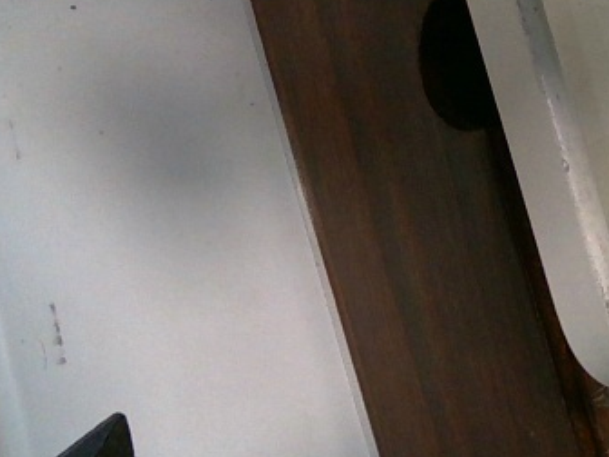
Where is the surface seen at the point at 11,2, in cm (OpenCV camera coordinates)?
(-10.2, -7.9, 26.6)

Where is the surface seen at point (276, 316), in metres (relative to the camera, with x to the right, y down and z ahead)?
(-0.010, 0.034, 0.278)

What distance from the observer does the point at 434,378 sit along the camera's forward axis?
0.757 ft

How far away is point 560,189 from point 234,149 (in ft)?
0.577

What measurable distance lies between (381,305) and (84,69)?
5.40 inches

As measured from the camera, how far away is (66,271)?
25.1 cm

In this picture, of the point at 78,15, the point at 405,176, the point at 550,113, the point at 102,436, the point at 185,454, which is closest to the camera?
the point at 102,436

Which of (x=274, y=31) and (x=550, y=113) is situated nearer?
(x=550, y=113)

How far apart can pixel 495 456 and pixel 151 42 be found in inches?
7.68

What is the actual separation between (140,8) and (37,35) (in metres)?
0.041

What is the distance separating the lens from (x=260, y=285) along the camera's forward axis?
279 mm

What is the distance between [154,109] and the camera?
27.8 centimetres

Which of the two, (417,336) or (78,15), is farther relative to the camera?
(78,15)

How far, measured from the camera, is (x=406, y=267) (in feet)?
0.765

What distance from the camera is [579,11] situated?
0.153 m

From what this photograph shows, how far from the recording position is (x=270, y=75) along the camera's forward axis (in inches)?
11.82

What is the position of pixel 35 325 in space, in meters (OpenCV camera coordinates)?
(-0.088, 0.032, 0.243)

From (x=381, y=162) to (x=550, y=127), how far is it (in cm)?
10.6

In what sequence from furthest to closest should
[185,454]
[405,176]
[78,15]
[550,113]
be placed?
[78,15] > [185,454] > [405,176] > [550,113]

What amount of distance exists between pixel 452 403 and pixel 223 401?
85 mm

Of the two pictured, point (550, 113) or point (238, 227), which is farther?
point (238, 227)

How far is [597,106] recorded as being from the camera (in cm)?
15.2

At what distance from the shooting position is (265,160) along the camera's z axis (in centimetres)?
29.3
